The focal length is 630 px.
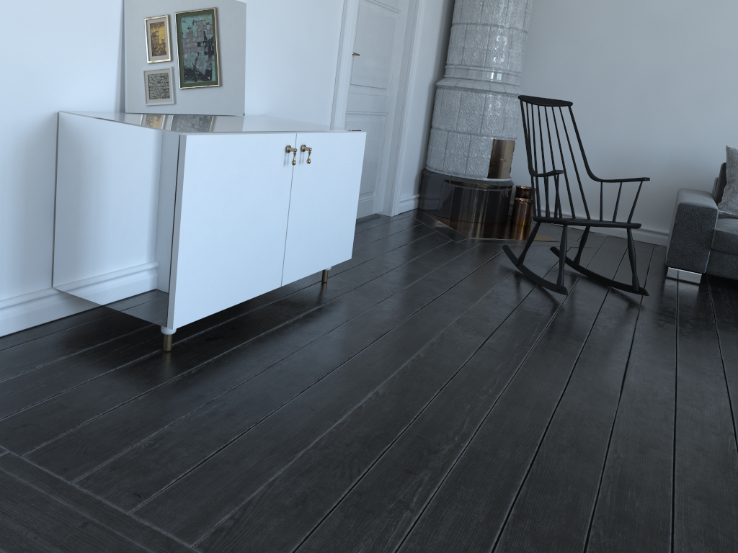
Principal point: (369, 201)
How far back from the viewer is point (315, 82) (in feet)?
11.6

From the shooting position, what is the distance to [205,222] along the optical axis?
202 centimetres

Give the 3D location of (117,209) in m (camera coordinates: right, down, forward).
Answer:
(-0.81, 0.03, 2.03)

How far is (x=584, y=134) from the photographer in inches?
203

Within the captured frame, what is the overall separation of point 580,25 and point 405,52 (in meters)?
1.54

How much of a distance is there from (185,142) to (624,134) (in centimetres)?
408

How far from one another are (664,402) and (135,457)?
171 centimetres

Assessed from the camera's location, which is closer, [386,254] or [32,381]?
[32,381]

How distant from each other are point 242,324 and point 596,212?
3.65m

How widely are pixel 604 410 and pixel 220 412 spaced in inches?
48.0

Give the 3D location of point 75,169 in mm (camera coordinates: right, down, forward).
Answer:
(-970, -104, 2095)

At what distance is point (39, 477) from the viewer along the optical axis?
140 centimetres

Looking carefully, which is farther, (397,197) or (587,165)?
(397,197)

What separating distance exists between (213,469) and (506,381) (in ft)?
3.53

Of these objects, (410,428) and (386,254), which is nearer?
(410,428)

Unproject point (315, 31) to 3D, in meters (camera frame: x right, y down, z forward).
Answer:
(-0.29, -0.92, 3.43)

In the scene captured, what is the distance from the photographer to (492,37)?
4798 millimetres

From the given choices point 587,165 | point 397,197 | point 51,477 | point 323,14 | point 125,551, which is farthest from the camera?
point 397,197

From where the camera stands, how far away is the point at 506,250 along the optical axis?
152 inches

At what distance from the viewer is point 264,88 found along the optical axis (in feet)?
10.2

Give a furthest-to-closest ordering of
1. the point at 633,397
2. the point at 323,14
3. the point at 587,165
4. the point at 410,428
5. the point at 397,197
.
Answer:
the point at 397,197 > the point at 587,165 > the point at 323,14 > the point at 633,397 > the point at 410,428

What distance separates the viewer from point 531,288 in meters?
3.36

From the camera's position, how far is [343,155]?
2.78 m
